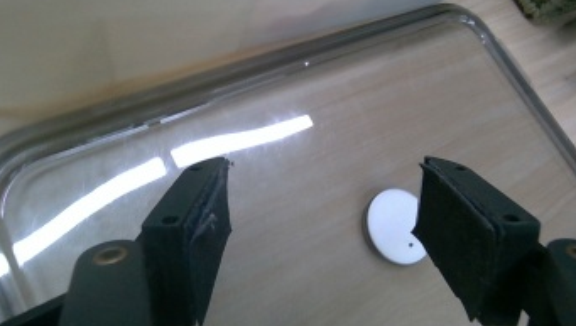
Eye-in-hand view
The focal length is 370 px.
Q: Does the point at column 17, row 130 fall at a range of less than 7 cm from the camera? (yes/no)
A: no
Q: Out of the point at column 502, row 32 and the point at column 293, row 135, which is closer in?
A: The point at column 293, row 135 is closer.
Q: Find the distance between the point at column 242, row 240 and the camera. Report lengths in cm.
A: I'd say 14.8 cm.
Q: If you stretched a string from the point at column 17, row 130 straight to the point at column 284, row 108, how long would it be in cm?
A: Approximately 10.8 cm.
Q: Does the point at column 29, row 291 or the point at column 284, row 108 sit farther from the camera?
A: I think the point at column 284, row 108.
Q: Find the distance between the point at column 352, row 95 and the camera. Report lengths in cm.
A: Somewhere near 19.2 cm.
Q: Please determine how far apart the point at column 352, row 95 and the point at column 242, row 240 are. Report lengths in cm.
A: Just about 9.5 cm.
